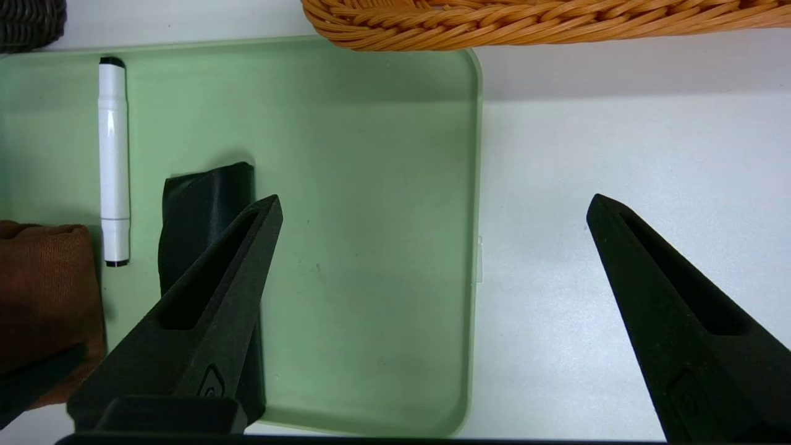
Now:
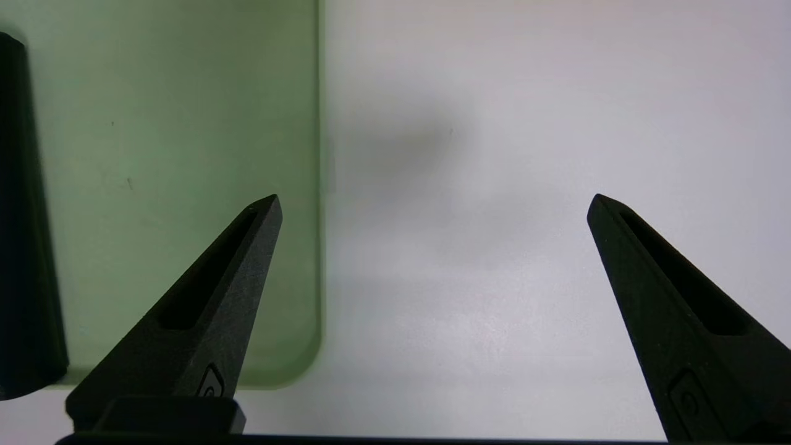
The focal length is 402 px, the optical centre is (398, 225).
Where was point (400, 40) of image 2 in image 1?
[545, 151]
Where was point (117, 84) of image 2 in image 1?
[313, 191]
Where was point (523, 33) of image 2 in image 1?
[666, 141]
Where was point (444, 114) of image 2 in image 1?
[585, 215]
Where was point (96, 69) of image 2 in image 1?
[299, 180]
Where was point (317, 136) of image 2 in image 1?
[469, 233]
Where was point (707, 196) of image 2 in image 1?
out of view
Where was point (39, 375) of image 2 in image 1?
[253, 413]
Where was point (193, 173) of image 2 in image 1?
[367, 261]
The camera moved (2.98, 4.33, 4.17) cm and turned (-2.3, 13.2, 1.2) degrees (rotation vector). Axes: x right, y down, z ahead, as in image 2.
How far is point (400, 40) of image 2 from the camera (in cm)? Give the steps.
In image 1: (545, 151)
Lens distortion: small
Corrected for the turn = (545, 151) rotated by (2.3, -13.2, -1.2) degrees = (446, 137)
Disparity in y = 137 - 40 = 97 px
Pixels from centre = 137 - 225 = -88 px
Depth = (focal length · move down - pixels from centre · move ahead) / disparity = (402 · 4.33 - (-88) · 4.17) / 97 = (1740.66 - (-366.96)) / 97 = 2107.62 / 97 = 21.7 cm
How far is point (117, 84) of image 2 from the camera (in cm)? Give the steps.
In image 1: (313, 191)
Lens distortion: small
Corrected for the turn = (313, 191) rotated by (2.3, -13.2, -1.2) degrees = (208, 174)
Disparity in x = 208 - 117 = 91 px
Pixels from centre = 208 - 398 = -190 px
Depth = (focal length · move right - pixels from centre · move ahead) / disparity = (402 · 2.98 - (-190) · 4.17) / 91 = (1197.96 - (-792.3)) / 91 = 1990.26 / 91 = 21.9 cm
